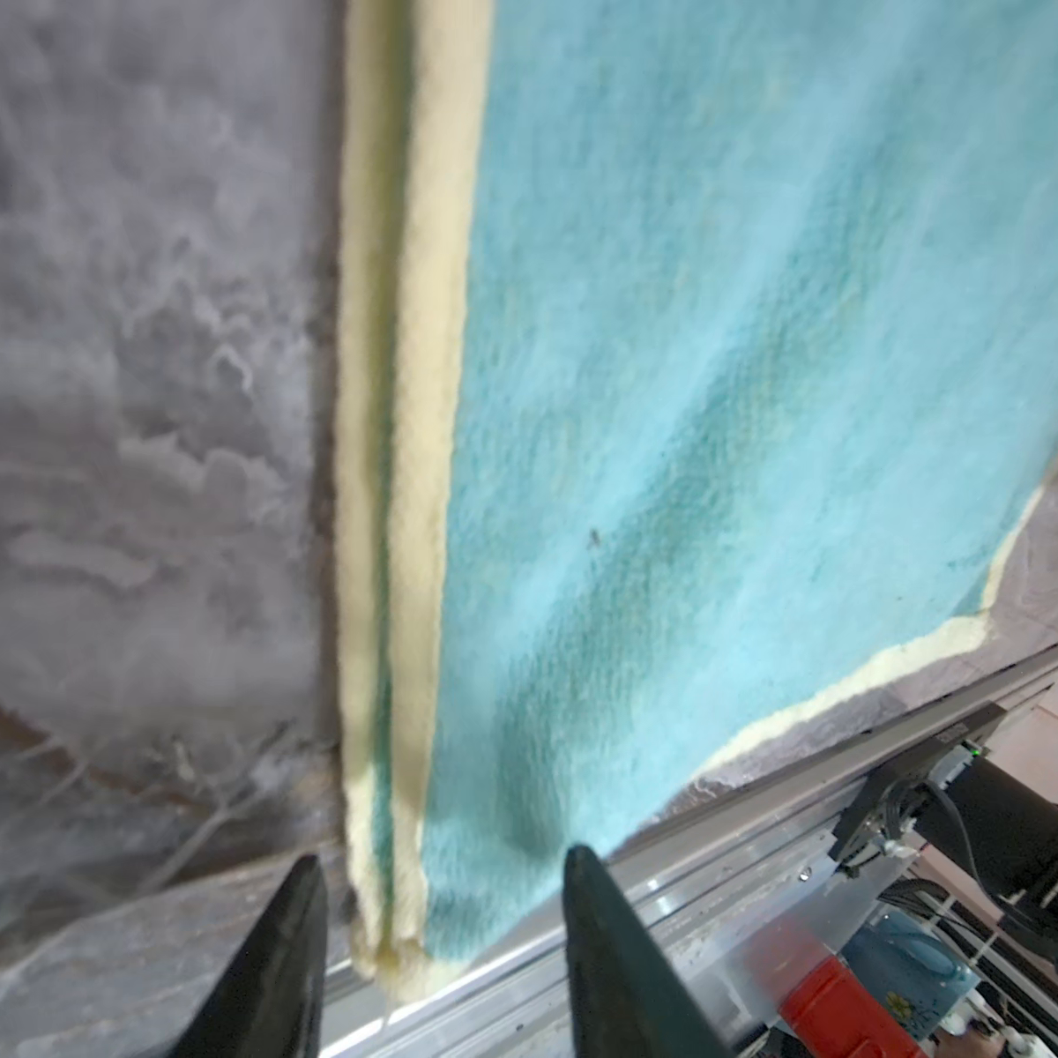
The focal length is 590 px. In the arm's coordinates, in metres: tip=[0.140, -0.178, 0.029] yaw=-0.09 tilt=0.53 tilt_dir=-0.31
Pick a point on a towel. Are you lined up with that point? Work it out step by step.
Towel: pixel (763, 266)
Where the gripper would land: (402, 820)
Offset right in the image ≈ 0.053 m
Offset up in the image ≈ 0.080 m
Image right, in the arm's axes = (cos(yaw), sin(yaw)) = (cos(-0.09), sin(-0.09)) = (0.996, -0.090)
Image up, in the arm's axes = (-sin(yaw), cos(yaw)) = (0.090, 0.996)
Move = offset right * image right + offset up * image up = 0.053 * (0.996, -0.090) + 0.080 * (0.090, 0.996) = (0.060, 0.075) m
Goal = tip + move = (0.140, -0.178) + (0.060, 0.075) = (0.200, -0.103) m
Distance to move = sqrt(0.060^2 + 0.075^2) = 0.096 m
Lined up (within 0.02 m)? 0.096 >= 0.02, so no
